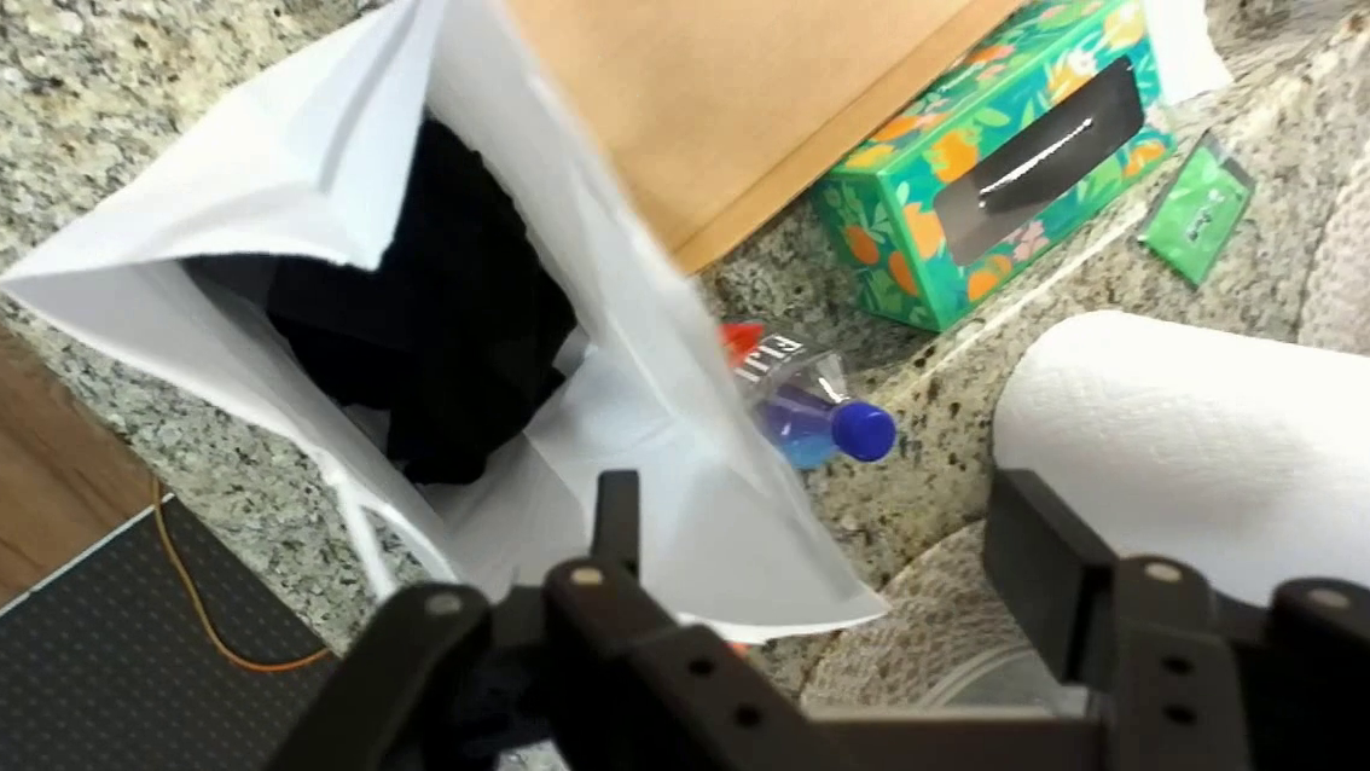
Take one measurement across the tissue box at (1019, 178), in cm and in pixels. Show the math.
Physical size ≈ 13.4 cm
Opposite edges: (940, 79), (1066, 236)
Size in pixels = √((1066 − 940)² + (236 − 79)²) = 201 px
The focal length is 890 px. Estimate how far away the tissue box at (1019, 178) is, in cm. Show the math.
Distance = focal length × physical size / size in pixels = 890 × 13.4 / 201 = 59.3 cm
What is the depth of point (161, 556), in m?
1.333
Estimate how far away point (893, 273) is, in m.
0.585
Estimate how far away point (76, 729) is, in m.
1.352
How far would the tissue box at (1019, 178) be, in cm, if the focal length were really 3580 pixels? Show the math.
Distance = focal length × physical size / size in pixels = 3580 × 13.4 / 201 = 238.7 cm
